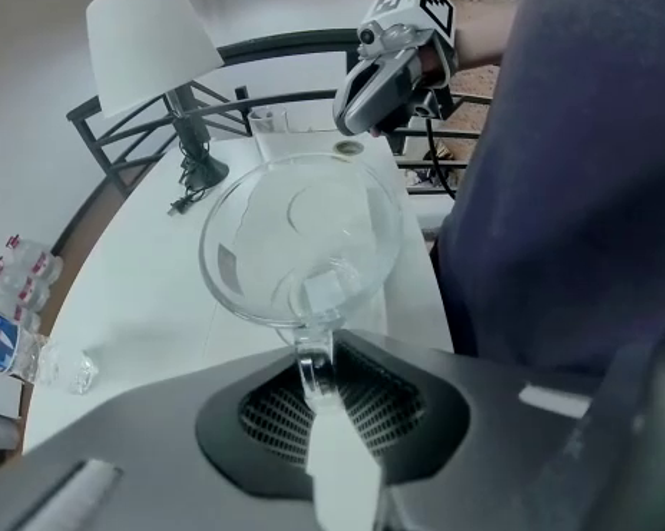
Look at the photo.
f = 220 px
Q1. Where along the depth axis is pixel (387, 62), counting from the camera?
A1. Approximately 152 millimeters.

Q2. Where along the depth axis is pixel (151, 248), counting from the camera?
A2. Approximately 290 millimeters.

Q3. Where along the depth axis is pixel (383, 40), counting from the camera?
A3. Approximately 148 millimeters.

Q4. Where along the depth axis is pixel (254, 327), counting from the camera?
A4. Approximately 235 millimeters.

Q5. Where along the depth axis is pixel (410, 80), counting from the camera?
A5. Approximately 156 millimeters.

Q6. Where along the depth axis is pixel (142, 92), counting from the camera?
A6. Approximately 155 millimeters.

